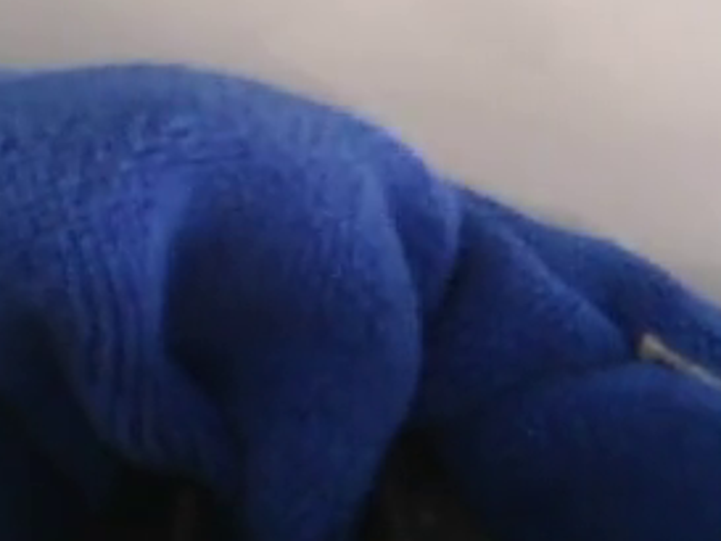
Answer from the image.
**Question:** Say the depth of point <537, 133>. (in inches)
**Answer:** 4.9 in

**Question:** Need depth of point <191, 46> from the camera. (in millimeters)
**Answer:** 117 mm

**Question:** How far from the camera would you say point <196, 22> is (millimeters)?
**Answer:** 116 mm

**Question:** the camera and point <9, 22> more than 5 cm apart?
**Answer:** yes

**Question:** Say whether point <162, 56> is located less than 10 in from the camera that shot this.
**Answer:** yes

